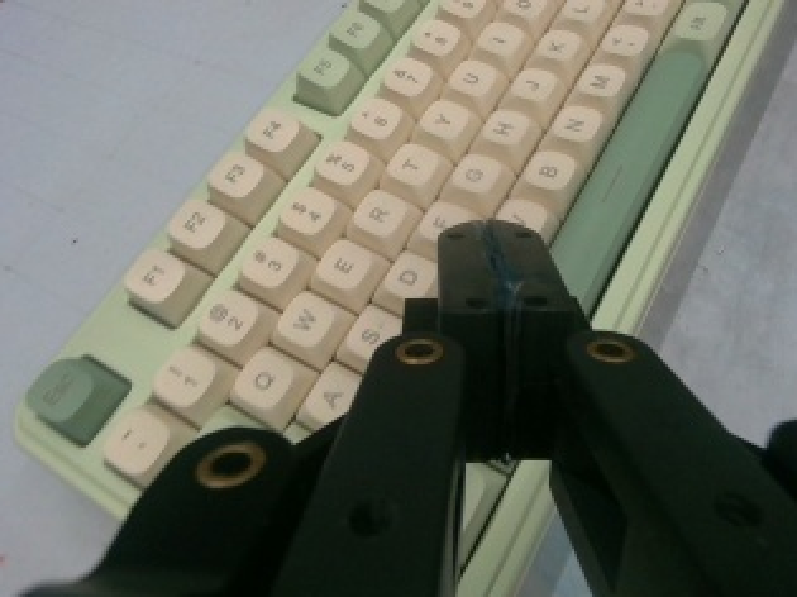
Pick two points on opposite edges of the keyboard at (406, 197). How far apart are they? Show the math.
True size ≈ 21.6 cm
Endpoints: (95, 308), (753, 75)
Size in pixels = √((753 − 95)² + (308 − 75)²) = 698 px
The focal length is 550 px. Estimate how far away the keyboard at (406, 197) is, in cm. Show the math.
Depth = focal length × true size ÷ size in pixels = 550 × 21.6 ÷ 698 = 17.0 cm
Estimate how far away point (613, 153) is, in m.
0.159
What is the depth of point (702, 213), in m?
0.178
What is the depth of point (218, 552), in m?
0.051
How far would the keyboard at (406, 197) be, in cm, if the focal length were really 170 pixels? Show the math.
Depth = focal length × true size ÷ size in pixels = 170 × 21.6 ÷ 698 = 5.3 cm
